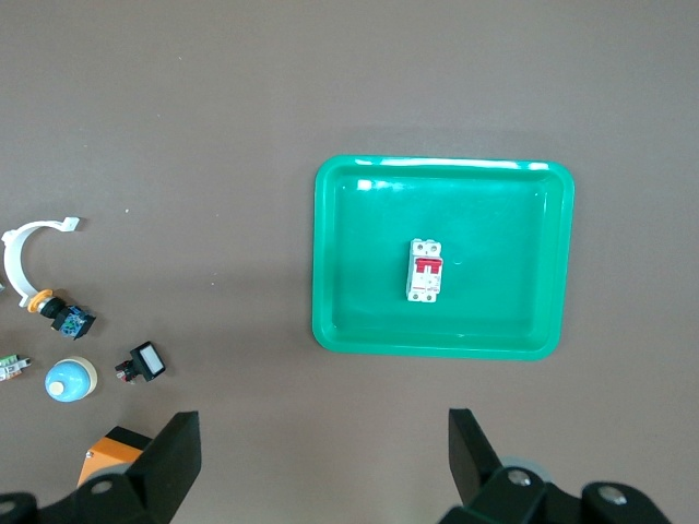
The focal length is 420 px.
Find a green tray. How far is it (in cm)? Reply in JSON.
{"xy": [492, 317], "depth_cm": 58.8}
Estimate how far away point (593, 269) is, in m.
0.57
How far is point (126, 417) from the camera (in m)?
0.64
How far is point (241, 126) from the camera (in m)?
0.57
